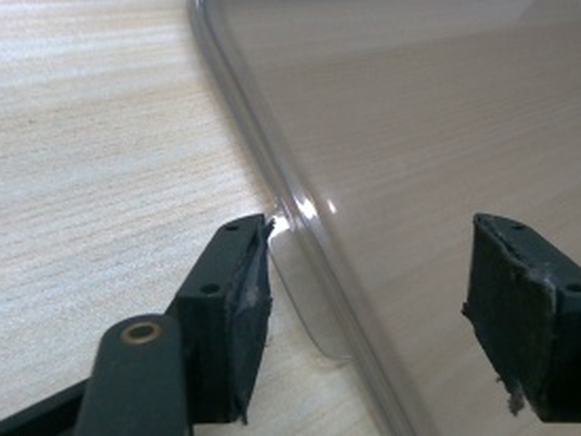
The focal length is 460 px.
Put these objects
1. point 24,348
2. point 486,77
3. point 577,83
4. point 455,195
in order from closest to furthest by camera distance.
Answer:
point 24,348
point 455,195
point 486,77
point 577,83

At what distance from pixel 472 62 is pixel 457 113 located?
0.034 metres

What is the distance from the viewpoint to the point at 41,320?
105mm

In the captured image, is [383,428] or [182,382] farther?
[383,428]

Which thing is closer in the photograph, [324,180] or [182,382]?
[182,382]

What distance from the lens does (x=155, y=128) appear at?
13.3 centimetres

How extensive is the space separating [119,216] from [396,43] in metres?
0.128

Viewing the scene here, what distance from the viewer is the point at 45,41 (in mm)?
134

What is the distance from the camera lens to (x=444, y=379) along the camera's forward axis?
12.7cm

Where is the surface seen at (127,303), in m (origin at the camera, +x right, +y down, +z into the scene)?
(-0.038, 0.020, 0.112)

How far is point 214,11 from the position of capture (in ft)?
0.521

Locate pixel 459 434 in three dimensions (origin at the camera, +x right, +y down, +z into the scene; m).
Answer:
(0.046, 0.060, 0.122)

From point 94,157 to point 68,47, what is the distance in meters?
0.037

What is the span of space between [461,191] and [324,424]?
93mm

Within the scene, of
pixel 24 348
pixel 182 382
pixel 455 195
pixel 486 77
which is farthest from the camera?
pixel 486 77

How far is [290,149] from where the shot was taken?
0.145 meters

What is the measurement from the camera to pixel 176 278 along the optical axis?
0.387 feet

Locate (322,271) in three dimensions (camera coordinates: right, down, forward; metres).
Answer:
(0.009, 0.015, 0.130)

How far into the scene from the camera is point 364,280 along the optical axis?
13.3 centimetres

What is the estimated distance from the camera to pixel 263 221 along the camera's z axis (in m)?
0.097

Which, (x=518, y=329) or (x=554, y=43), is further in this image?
(x=554, y=43)

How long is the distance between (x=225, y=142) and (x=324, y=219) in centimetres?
3.7

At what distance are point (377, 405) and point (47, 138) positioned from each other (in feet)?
0.359
